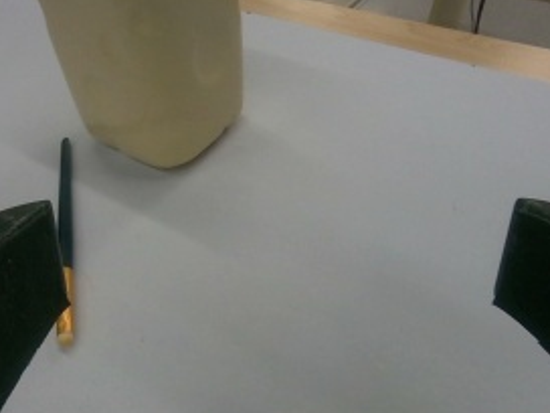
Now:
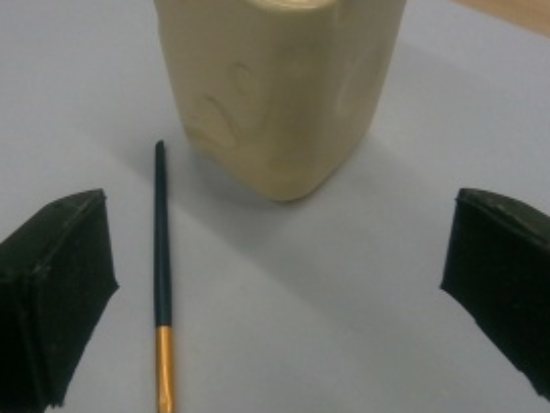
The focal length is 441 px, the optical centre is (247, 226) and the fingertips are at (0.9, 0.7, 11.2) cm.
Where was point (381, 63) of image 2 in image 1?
[230, 43]
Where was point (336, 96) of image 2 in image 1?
[191, 60]
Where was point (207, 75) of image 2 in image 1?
[89, 60]
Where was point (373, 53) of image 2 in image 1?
[217, 29]
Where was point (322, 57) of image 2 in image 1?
[167, 20]
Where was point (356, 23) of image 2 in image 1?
out of view
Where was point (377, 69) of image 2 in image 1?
[228, 48]
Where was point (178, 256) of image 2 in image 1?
[81, 218]
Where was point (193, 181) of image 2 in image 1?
[95, 165]
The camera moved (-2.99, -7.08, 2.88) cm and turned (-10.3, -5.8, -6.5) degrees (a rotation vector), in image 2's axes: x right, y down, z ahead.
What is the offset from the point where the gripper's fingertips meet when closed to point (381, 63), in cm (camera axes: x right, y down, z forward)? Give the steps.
Same point in image 1: (230, 43)
Lens distortion: small
Corrected for the turn = (230, 43) rotated by (10.3, 5.8, 6.5) degrees = (303, -58)
Disparity in y = -58 − 63 = -121 px
Pixels from centre = -58 − 226 = -284 px
Depth = (focal length × move down − pixels from centre × move ahead) ÷ disparity = (441 × (-7.08) − (-284) × 2.88) ÷ (-121) = (-3122.28 − (-817.92)) ÷ (-121) = -2304.36 ÷ (-121) = 19.0 cm
Right of the camera = (x − centre x) × depth ÷ focal length = (381 − 247) × 19.0 ÷ 441 = 5.8 cm
Down from the camera = (y − centre y) × depth ÷ focal length = (63 − 226) × 19.0 ÷ 441 = -7.0 cm
From the fingertips = (right, down, depth) − fingertips = (5.8, -7.0, 19.0) − (0.9, 0.7, 11.2) = (4.9, -7.7, 7.8) cm
Would the fingertips close on that exact spot? no
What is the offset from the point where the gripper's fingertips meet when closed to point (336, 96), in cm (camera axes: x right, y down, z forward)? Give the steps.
Same point in image 1: (191, 60)
Lens distortion: small
Corrected for the turn = (191, 60) rotated by (10.3, 5.8, 6.5) degrees = (258, -40)
Disparity in y = -40 − 96 = -136 px
Pixels from centre = -40 − 226 = -266 px
Depth = (focal length × move down − pixels from centre × move ahead) ÷ disparity = (441 × (-7.08) − (-266) × 2.88) ÷ (-136) = (-3122.28 − (-766.08)) ÷ (-136) = -2356.2 ÷ (-136) = 17.3 cm
Right of the camera = (x − centre x) × depth ÷ focal length = (336 − 247) × 17.3 ÷ 441 = 3.5 cm
Down from the camera = (y − centre y) × depth ÷ focal length = (96 − 226) × 17.3 ÷ 441 = -5.1 cm
From the fingertips = (right, down, depth) − fingertips = (3.5, -5.1, 17.3) − (0.9, 0.7, 11.2) = (2.6, -5.8, 6.1) cm
Would the fingertips close on that exact spot? no
